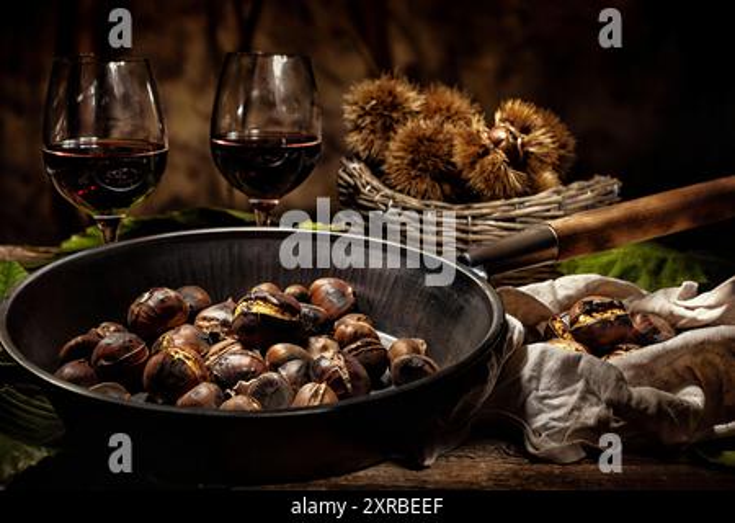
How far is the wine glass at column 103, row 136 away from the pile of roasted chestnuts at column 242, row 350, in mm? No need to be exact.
~201 mm.
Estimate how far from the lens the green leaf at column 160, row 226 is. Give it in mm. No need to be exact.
~1166 mm.
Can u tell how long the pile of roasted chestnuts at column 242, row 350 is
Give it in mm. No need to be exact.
~208 mm.
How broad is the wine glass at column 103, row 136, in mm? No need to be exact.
~77 mm.
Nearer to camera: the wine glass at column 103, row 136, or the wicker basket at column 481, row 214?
The wine glass.
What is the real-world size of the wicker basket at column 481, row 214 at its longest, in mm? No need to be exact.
~205 mm.
